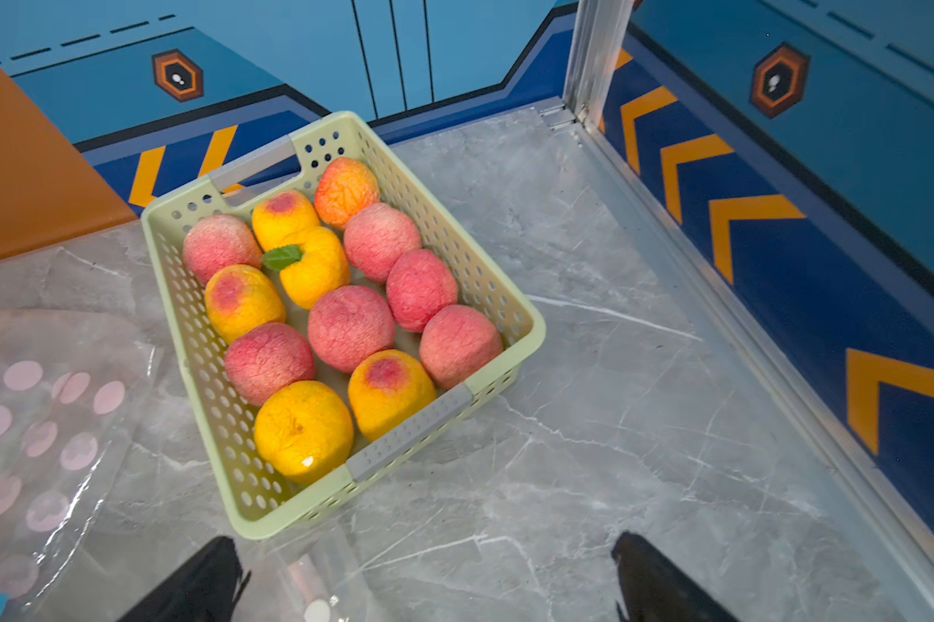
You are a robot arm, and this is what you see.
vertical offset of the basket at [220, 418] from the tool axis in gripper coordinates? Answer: 7cm down.
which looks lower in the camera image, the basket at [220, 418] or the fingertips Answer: The fingertips.
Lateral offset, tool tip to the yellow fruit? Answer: 8cm to the left.
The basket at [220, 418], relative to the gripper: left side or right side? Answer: Left.
